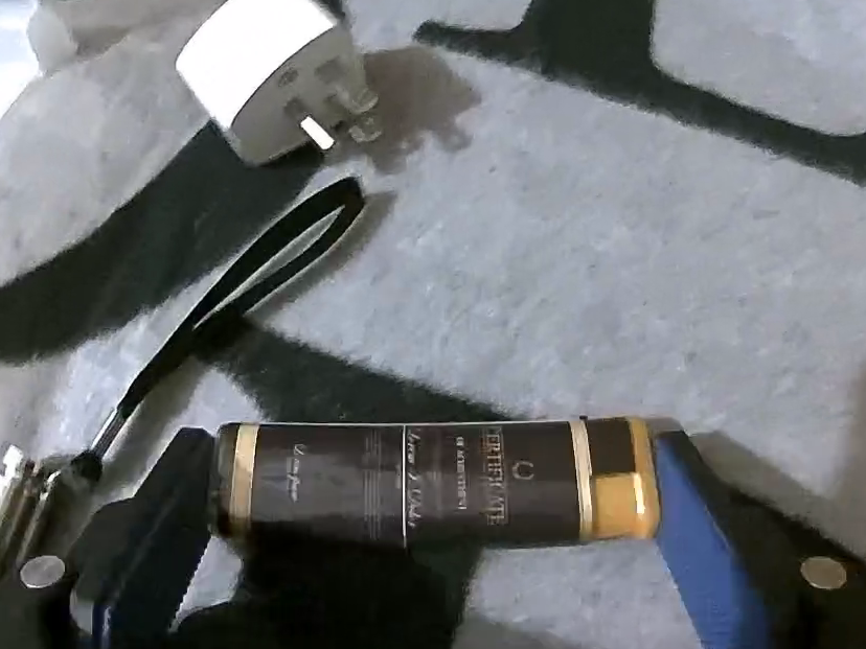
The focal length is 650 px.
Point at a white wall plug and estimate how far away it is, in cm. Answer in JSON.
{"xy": [279, 77], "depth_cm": 14.0}
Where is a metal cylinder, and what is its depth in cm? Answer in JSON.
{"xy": [2, 516], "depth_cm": 10.1}
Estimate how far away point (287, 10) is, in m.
0.14
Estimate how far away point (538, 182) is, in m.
0.16
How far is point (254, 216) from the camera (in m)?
0.15
